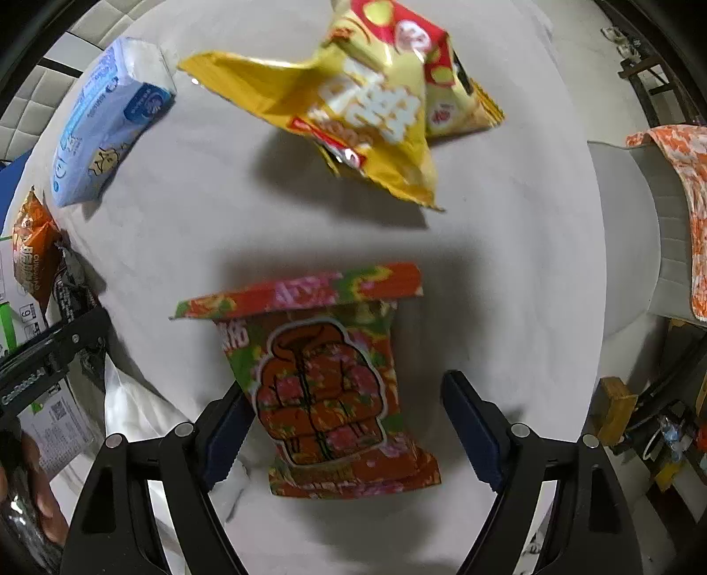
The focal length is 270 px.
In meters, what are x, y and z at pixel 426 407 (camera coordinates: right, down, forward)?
(0.040, 0.058, 0.136)

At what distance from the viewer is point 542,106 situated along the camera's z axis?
0.094 m

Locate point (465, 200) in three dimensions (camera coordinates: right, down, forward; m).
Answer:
(0.052, -0.046, 0.113)

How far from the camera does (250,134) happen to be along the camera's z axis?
11.4 cm

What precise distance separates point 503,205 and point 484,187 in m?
0.013

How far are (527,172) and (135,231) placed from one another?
23.4cm

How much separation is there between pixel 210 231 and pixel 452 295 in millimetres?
128

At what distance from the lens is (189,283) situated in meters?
0.137

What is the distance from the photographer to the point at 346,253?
124 millimetres

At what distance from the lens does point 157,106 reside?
0.111m

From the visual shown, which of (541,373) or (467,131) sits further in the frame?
(541,373)

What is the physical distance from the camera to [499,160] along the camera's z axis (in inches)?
4.16

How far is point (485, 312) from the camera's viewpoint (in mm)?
123

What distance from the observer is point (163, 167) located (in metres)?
0.122

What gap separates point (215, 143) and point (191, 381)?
145 mm
